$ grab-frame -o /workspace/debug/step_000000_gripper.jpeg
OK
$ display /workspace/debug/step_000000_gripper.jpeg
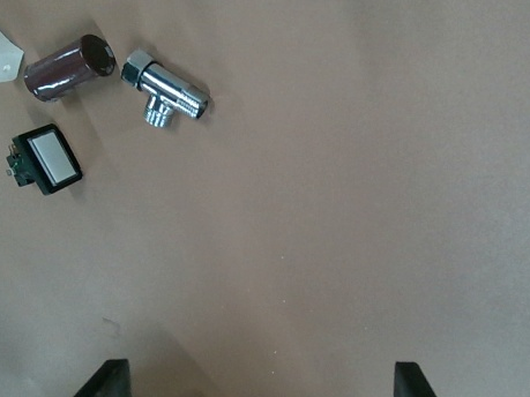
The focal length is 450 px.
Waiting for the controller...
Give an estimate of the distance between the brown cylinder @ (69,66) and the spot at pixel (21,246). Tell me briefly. Around 22.5 cm.
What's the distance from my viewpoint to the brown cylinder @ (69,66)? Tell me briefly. Around 31.3 cm.
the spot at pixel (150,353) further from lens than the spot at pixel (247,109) yes
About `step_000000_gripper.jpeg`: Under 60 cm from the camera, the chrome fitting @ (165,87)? yes
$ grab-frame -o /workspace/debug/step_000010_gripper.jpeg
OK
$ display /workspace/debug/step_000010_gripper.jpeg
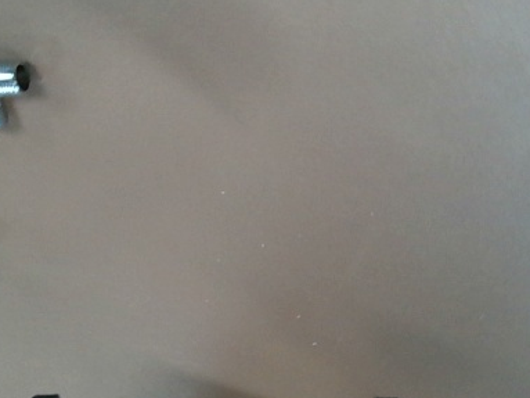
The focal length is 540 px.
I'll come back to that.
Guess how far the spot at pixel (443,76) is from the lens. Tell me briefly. I'd estimate 27.4 cm.
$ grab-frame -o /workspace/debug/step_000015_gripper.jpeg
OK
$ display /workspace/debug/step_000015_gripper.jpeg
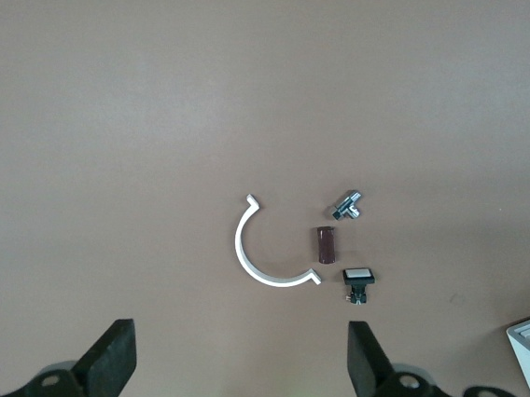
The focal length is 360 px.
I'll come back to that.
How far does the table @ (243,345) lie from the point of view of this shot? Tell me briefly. Around 68.8 cm.
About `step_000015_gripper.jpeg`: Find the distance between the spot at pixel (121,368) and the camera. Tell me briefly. Somewhere near 13.7 cm.
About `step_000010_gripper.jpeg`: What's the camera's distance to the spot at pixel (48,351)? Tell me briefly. 40.1 cm from the camera.
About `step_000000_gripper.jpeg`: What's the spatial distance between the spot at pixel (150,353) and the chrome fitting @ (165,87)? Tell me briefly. Straight line: 28.3 cm.
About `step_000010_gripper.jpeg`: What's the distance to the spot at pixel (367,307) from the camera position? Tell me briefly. 34.7 cm from the camera.
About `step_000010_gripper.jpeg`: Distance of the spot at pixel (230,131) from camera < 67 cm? yes
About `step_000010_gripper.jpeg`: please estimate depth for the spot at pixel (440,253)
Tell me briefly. The camera is 32.2 cm from the spot at pixel (440,253).
